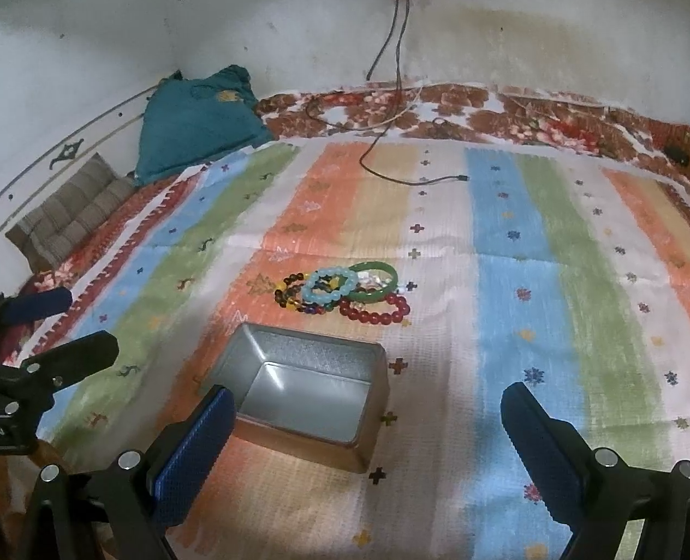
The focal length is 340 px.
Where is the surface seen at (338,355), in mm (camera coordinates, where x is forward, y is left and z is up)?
(289, 6, -65)

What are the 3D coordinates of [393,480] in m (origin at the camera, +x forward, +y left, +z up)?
(0.233, -0.037, -0.161)

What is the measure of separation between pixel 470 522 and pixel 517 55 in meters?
1.12

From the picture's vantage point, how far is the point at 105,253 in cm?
57.9

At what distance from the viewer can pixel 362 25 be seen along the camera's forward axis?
835 millimetres

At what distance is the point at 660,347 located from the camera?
0.858ft

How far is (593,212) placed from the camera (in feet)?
1.52

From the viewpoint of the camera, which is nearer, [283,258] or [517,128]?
[283,258]

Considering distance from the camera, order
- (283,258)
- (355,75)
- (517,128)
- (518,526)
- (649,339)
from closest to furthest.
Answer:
(518,526) < (649,339) < (283,258) < (517,128) < (355,75)

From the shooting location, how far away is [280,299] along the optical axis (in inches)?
16.02

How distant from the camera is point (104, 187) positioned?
74.1 centimetres

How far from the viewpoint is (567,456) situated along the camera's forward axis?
0.199 feet

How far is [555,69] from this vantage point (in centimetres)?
72.8

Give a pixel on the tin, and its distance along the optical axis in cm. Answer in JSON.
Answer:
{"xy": [309, 395], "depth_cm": 30.3}

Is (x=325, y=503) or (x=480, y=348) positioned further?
(x=480, y=348)

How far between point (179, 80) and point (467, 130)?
41.05 inches

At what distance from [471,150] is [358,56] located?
0.56 m

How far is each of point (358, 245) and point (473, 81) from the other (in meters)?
0.79
